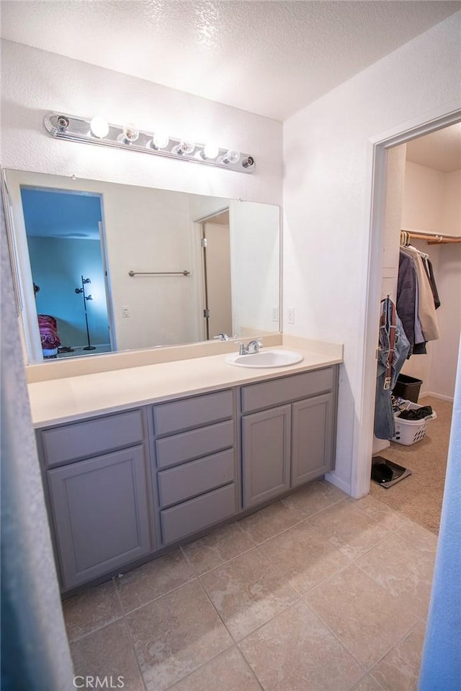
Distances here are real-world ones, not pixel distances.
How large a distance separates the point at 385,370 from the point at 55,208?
215 centimetres

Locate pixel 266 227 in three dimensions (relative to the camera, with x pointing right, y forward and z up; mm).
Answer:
(255, 2305, 842)

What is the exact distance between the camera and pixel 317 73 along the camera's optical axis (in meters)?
1.67

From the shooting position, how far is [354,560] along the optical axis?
1544 millimetres

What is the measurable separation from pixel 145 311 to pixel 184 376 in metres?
0.53

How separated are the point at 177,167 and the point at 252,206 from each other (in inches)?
22.7

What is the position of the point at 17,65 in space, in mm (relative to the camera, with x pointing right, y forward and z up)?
(-941, 1425, 1237)

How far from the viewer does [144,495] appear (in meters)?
1.42

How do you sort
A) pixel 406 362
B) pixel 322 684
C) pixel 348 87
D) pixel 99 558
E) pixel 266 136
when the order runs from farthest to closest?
pixel 406 362, pixel 266 136, pixel 348 87, pixel 99 558, pixel 322 684

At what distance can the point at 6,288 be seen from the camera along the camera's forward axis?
0.37 meters

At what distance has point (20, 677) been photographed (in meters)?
0.41

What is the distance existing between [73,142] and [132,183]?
0.32 metres

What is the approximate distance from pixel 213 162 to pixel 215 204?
9.4 inches

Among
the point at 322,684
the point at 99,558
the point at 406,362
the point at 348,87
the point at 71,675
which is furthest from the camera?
the point at 406,362

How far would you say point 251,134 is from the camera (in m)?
2.09

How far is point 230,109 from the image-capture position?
1990 millimetres

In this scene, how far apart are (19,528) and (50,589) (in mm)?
95

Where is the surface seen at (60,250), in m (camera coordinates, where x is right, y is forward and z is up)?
(-0.86, 1.63, 0.48)

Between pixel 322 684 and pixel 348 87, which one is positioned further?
pixel 348 87

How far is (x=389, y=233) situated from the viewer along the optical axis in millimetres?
2203

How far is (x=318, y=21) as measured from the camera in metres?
1.34

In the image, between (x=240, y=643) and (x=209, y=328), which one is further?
(x=209, y=328)

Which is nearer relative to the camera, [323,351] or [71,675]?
[71,675]
